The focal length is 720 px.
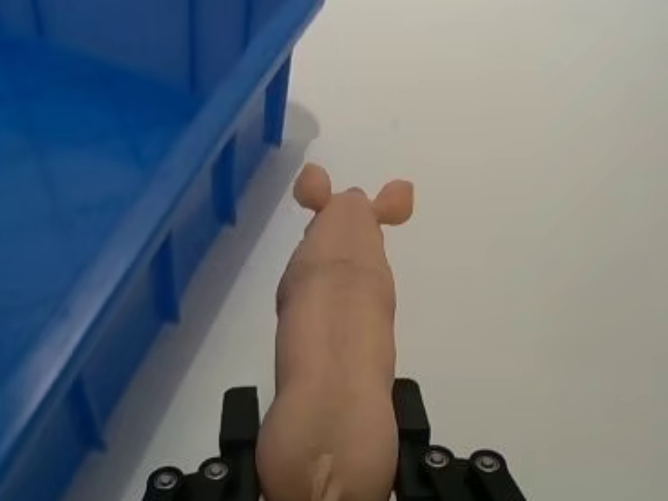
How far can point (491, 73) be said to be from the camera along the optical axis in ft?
1.173

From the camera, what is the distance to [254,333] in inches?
9.69

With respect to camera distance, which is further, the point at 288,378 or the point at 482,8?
the point at 482,8

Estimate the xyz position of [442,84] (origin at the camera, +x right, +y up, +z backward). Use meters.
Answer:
(0.053, 0.081, -0.348)

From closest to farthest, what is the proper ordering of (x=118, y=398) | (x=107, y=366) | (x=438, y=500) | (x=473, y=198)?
(x=438, y=500) < (x=107, y=366) < (x=118, y=398) < (x=473, y=198)

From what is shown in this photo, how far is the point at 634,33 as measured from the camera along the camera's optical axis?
1.294 ft

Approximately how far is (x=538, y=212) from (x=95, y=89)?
195mm

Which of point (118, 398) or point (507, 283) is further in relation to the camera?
point (507, 283)

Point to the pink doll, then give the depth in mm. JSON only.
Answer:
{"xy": [332, 317], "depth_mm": 164}

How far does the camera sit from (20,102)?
28.8 cm

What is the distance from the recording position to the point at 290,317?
0.168 meters

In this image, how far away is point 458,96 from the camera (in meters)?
0.343

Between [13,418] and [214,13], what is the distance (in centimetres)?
18.9

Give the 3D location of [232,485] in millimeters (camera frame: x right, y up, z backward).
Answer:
(-21, -48, -147)

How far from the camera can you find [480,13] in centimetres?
38.8

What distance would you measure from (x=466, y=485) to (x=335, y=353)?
1.51 inches

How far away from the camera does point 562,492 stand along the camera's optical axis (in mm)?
226

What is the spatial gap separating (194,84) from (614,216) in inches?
7.41
